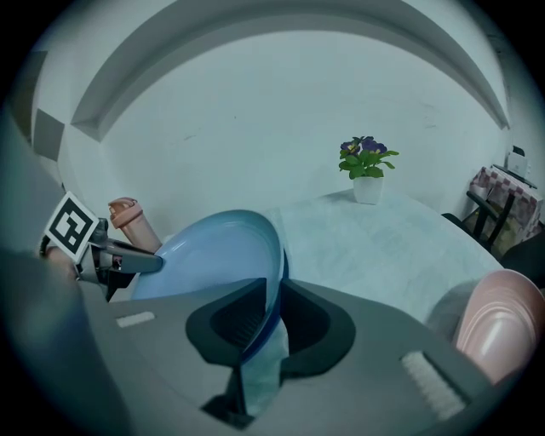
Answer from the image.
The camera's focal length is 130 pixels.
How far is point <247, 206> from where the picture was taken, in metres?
0.475 metres

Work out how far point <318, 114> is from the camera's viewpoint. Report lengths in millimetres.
335 millimetres

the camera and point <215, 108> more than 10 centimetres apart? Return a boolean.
true

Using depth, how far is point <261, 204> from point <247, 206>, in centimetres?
5.5 centimetres

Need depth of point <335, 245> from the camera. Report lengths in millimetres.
190 millimetres

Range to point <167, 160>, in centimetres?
38.0 centimetres

